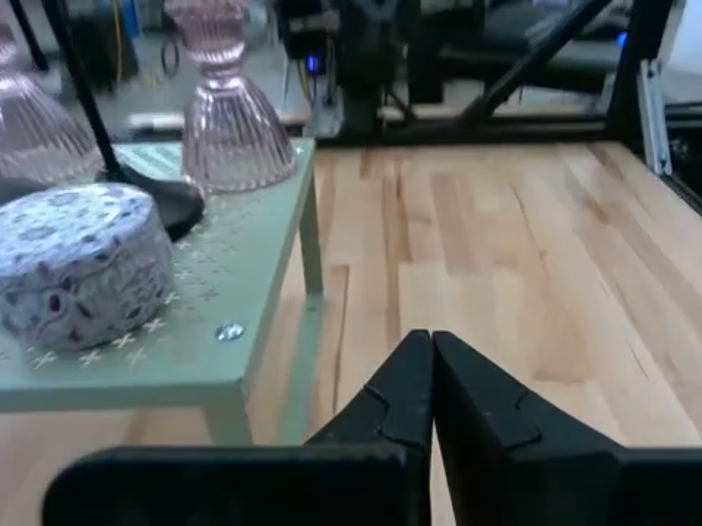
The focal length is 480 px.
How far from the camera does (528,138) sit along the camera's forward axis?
708 millimetres

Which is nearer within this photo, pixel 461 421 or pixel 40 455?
pixel 461 421

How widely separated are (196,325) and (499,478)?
15.3cm

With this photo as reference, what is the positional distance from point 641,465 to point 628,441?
0.33 m

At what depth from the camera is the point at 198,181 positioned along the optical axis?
0.939 feet

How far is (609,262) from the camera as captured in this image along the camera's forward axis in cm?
46.1

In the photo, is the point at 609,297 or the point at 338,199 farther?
the point at 338,199

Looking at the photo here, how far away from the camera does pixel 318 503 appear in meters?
0.04

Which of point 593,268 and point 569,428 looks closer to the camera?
point 569,428

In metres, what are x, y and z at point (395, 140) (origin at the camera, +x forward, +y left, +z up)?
(0.713, -0.069, 0.184)

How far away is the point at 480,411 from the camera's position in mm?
67

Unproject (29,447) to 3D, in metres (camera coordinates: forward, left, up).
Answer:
(0.339, 0.219, -0.127)

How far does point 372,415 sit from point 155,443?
0.32m

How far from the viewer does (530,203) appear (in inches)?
22.28

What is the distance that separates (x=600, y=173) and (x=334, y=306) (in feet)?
1.44

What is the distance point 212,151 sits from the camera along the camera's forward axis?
0.28 m

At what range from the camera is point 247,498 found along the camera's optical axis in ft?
0.12
